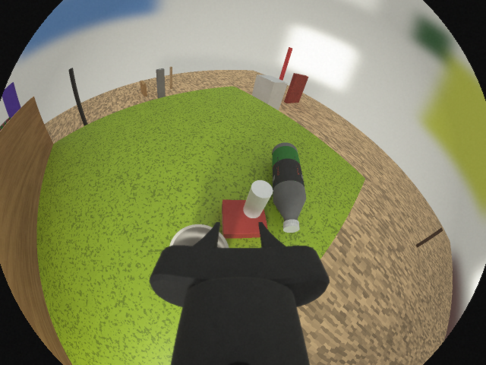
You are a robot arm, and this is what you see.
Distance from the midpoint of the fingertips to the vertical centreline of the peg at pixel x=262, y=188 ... 8.2 centimetres
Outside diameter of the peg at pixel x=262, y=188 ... 3.5 centimetres
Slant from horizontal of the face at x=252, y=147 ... 0 degrees
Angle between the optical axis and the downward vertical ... 41 degrees
